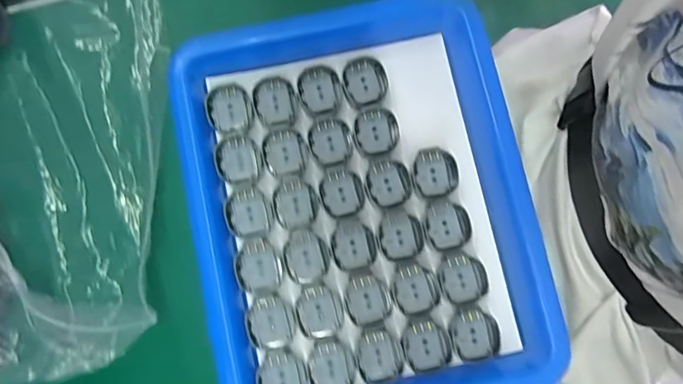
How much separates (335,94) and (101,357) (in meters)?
0.187

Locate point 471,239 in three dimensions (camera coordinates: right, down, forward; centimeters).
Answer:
(7.1, 2.6, 26.5)

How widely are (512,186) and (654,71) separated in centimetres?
9.1

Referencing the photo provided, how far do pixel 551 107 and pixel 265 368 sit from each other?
0.263m

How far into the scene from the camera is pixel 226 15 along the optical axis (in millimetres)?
322

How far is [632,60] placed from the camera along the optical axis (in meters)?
0.276

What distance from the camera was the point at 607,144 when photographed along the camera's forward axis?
0.289m

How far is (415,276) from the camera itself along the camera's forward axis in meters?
0.264

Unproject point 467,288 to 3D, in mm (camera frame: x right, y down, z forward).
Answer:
(68, 52, 262)

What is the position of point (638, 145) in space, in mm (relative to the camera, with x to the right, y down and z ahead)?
(163, -26, 268)

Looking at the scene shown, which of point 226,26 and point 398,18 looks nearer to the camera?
point 398,18

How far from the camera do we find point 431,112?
27.7cm

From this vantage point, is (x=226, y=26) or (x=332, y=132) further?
(x=226, y=26)

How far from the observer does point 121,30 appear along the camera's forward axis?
29.4cm

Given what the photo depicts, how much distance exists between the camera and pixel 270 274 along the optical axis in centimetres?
26.2

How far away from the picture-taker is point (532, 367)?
0.246 m

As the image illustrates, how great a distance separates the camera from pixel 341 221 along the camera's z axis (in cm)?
26.7

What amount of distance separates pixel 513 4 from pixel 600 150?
95.1 cm

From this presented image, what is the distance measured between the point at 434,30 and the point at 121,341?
244mm

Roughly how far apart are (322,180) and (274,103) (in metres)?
0.052
